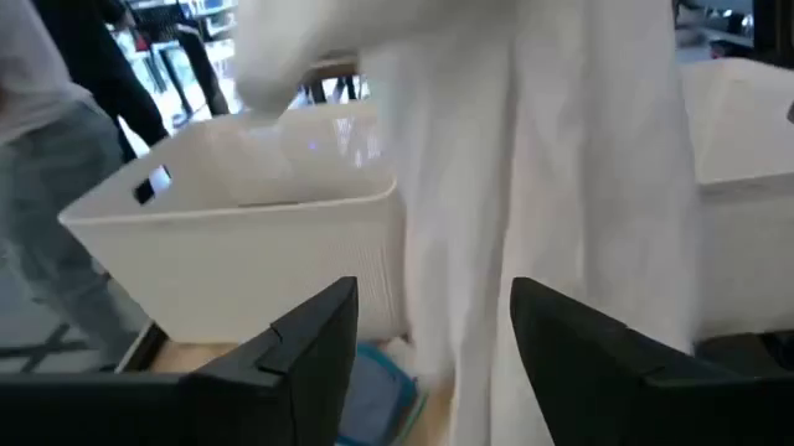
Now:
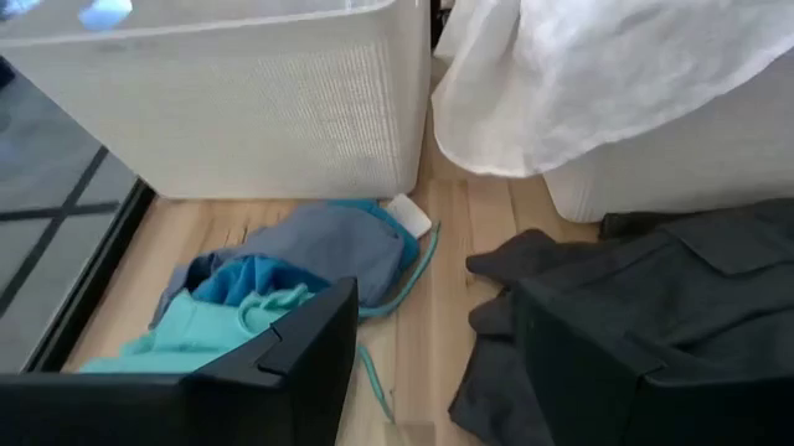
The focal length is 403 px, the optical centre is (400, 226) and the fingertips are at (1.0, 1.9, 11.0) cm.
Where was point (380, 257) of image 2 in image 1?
[378, 402]
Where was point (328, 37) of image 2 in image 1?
[342, 218]
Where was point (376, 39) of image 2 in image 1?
[380, 220]
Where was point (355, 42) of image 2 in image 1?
[364, 223]
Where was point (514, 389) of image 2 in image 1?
out of view
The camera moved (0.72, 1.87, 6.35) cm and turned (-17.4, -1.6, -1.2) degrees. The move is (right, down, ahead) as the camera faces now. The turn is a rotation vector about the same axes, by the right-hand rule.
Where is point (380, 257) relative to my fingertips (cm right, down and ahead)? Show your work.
Same point in image 1: (378, 402)
Lens distortion: small, but the shift is too small to rely on once the turn is undone
Estimated depth ~ 36.9 cm
Right of the camera = (x - centre x) * depth / focal length = (380 - 400) * 36.9 / 403 = -1.8 cm
Down from the camera = (y - centre y) * depth / focal length = (257 - 226) * 36.9 / 403 = 2.8 cm
Offset = (right, down, depth) - fingertips = (-1.8, 2.8, 36.9) - (1.0, 1.9, 11.0) = (-2.8, 0.9, 25.9) cm
Between the fingers? no
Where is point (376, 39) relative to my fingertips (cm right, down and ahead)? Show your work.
Same point in image 1: (380, 220)
Lens distortion: small
Without the rotation = (380, 220) rotated by (17.4, 1.6, 1.2) degrees = (392, 93)
Disparity in y = 93 - 39 = 54 px
Pixels from centre = 93 - 226 = -133 px
Depth = (focal length * move down - pixels from centre * move ahead) / disparity = (403 * 1.87 - (-133) * 6.35) / 54 = (753.61 - (-844.55)) / 54 = 1598.16 / 54 = 29.6 cm
Right of the camera ~ -1.8 cm
Down from the camera ~ -13.9 cm
Offset = (right, down, depth) - fingertips = (-1.8, -13.9, 29.6) - (1.0, 1.9, 11.0) = (-2.8, -15.8, 18.6) cm
Between the fingers? no
